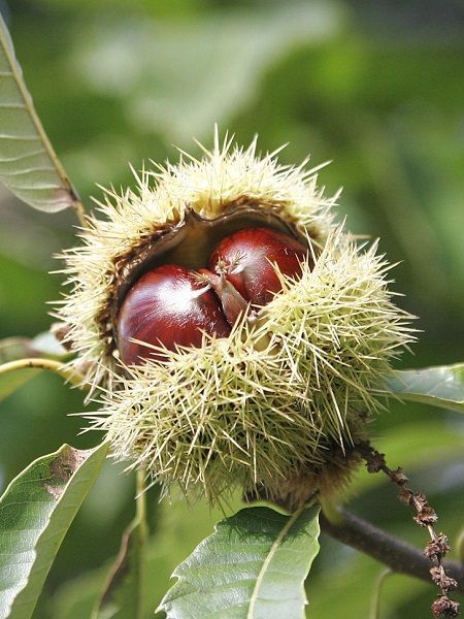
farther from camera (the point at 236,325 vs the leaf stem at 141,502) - the leaf stem at 141,502
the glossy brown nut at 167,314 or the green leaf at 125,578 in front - the glossy brown nut
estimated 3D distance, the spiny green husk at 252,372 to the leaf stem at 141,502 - 86 mm
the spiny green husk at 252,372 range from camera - 309 mm
